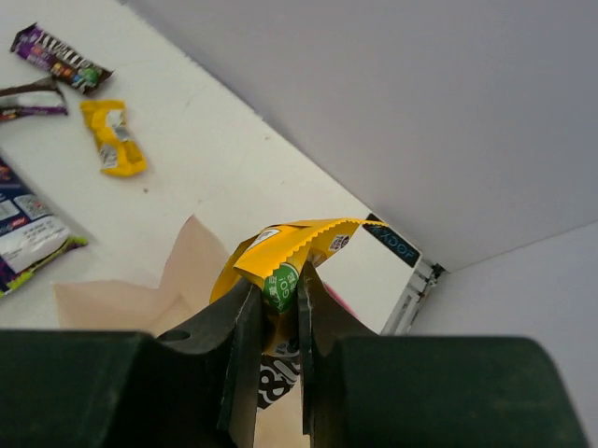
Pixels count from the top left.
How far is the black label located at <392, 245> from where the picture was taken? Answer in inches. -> 23.7 in
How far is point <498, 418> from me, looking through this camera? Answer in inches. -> 1.2 in
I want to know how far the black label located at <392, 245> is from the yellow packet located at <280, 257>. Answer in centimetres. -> 50.3 cm
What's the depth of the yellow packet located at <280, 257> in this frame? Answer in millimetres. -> 126 mm
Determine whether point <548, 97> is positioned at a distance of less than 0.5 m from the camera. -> yes
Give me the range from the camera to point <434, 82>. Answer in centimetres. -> 40.2 cm
